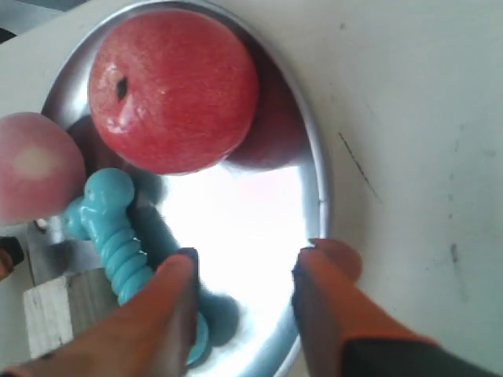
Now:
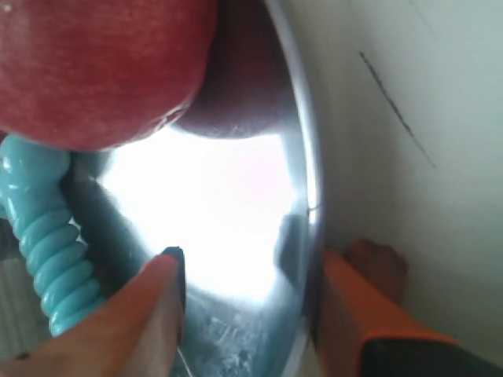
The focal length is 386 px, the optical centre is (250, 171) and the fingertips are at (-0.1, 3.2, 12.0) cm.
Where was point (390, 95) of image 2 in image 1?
[356, 159]
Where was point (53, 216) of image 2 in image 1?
[122, 234]
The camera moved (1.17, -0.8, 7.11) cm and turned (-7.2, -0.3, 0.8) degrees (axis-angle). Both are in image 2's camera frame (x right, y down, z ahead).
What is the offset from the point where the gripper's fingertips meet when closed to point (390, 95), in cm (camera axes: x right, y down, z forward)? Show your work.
In image 1: (356, 159)
Lens distortion: small
Corrected for the turn = (356, 159) rotated by (7.2, 0.3, -0.8) degrees = (359, 108)
Parallax in x = 359 - 390 = -31 px
Pixels from centre = 359 - 250 = 109 px
Depth = (focal length · move right - pixels from centre · move ahead) / parallax = (386 · 1.17 - 109 · 7.11) / (-31) = (451.62 - 774.99) / (-31) = -323.37 / (-31) = 10.4 cm
Right of the camera = (x - centre x) · depth / focal length = (390 - 250) · 10.4 / 386 = 3.8 cm
Down from the camera = (y - centre y) · depth / focal length = (95 - 171) · 10.4 / 386 = -2.0 cm
Offset = (right, down, depth) - fingertips = (3.8, -2.0, 10.4) - (-0.1, 3.2, 12.0) = (3.9, -5.2, -1.6) cm
Between the fingers? no
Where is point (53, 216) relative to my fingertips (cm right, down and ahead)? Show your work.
In image 1: (122, 234)
Lens distortion: small
Corrected for the turn = (122, 234) rotated by (7.2, 0.3, -0.8) degrees = (126, 187)
Parallax in x = 126 - 53 = 73 px
Pixels from centre = 126 - 250 = -124 px
Depth = (focal length · move right - pixels from centre · move ahead) / parallax = (386 · 1.17 - (-124) · 7.11) / 73 = (451.62 - (-881.64)) / 73 = 1333.26 / 73 = 18.3 cm
Right of the camera = (x - centre x) · depth / focal length = (53 - 250) · 18.3 / 386 = -9.3 cm
Down from the camera = (y - centre y) · depth / focal length = (216 - 171) · 18.3 / 386 = 2.1 cm
Offset = (right, down, depth) - fingertips = (-9.3, 2.1, 18.3) - (-0.1, 3.2, 12.0) = (-9.2, -1.1, 6.3) cm
Between the fingers? no
